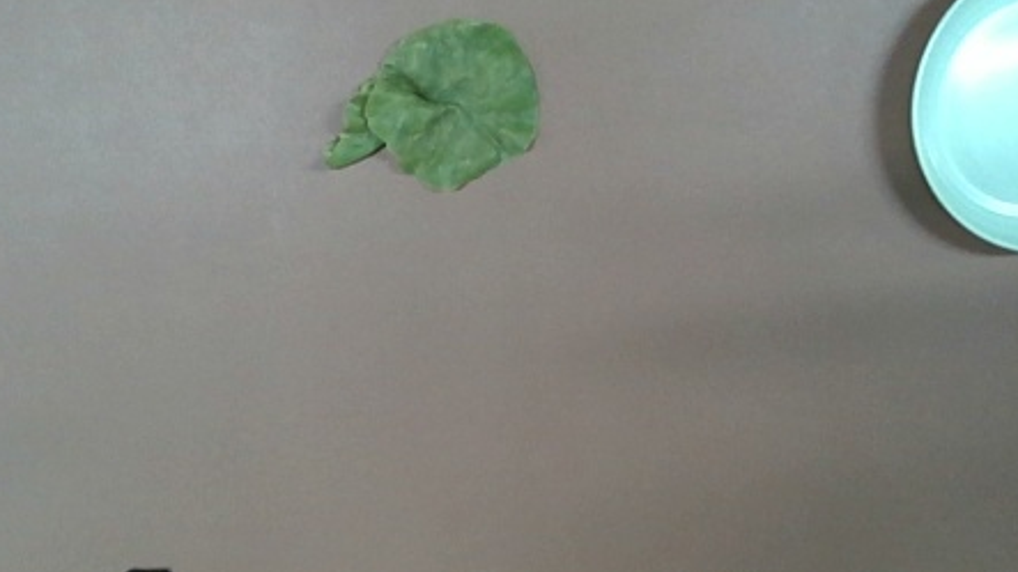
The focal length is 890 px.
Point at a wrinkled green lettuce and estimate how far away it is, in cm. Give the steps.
Pixel: (449, 102)
Edges: (363, 84), (536, 123)
Size in pixels = √((536 − 363)² + (123 − 84)²) = 177 px
Physical size ≈ 11.7 cm
Distance from the camera = focal length × physical size ÷ size in pixels = 890 × 11.7 ÷ 177 = 58.8 cm
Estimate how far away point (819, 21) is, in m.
0.593
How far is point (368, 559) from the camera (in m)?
0.651
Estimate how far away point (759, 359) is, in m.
0.632
